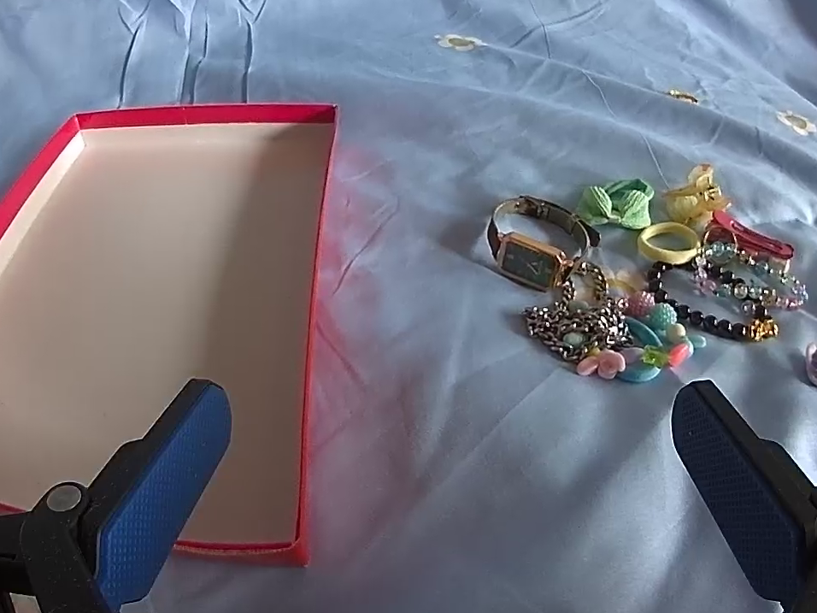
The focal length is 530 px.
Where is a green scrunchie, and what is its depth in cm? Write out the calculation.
Pixel: (621, 202)
Edges: (581, 198), (649, 205)
Span in the image = sqrt((649 - 581)^2 + (205 - 198)^2) = 68 px
Physical span: about 4.0 cm
Depth = focal length * physical span / span in the image = 530 * 4.0 / 68 = 31.2 cm
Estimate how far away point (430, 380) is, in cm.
21.3
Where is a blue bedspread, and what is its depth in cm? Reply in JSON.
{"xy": [521, 596], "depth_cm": 14.2}
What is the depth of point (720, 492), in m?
0.08
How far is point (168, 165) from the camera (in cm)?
31.8
